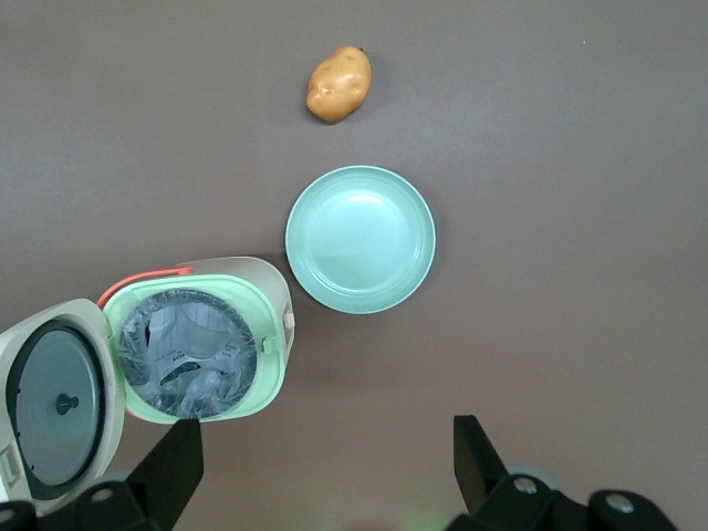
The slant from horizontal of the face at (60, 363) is 84 degrees.
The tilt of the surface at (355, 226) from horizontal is 1 degree.
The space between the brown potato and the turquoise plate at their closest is 5.8 centimetres.
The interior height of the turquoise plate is 1.7 centimetres.
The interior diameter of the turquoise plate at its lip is 18.8 centimetres.
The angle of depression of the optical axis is 79 degrees.
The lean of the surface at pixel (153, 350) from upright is 70 degrees.
